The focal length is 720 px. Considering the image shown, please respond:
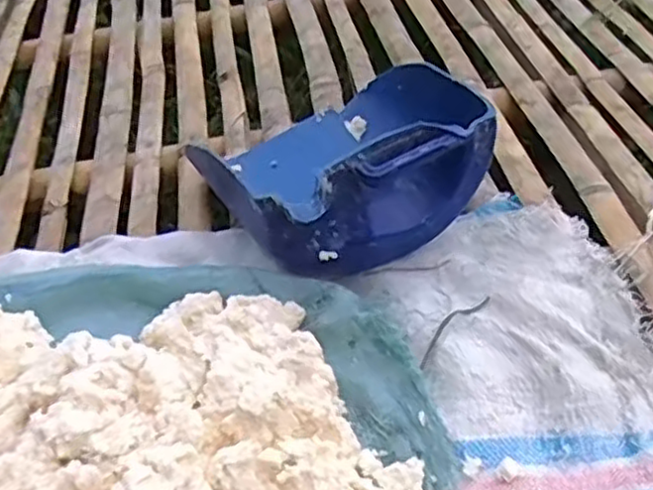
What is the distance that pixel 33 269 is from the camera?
84.8cm

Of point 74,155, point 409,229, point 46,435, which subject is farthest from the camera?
point 74,155

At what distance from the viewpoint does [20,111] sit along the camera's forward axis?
3.780 feet

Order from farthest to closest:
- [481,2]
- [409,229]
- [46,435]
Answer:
[481,2] → [409,229] → [46,435]

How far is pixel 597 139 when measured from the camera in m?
0.927

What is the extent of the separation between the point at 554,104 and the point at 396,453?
0.575 meters

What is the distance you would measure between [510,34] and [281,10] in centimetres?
40.4

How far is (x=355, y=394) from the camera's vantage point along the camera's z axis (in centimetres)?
67.2

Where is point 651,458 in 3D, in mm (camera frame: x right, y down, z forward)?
(268, 176, 587)

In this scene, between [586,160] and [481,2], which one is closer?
[586,160]

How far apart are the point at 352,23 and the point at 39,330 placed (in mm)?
730

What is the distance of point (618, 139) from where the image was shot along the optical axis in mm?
918

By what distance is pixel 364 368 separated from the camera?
26.57 inches

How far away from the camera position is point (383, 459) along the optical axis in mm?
641

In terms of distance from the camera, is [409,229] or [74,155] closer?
[409,229]

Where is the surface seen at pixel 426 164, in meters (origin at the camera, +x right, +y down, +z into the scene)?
(0.103, -0.083, 0.738)

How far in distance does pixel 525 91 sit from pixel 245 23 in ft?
1.743

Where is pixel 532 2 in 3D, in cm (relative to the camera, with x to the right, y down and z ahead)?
(34.5, -40.6, 120.0)

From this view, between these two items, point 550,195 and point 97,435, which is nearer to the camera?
point 97,435

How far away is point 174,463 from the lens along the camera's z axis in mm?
549

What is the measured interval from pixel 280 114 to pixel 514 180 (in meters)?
0.365

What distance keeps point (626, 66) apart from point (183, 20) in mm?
753

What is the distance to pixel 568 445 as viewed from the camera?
0.616 metres
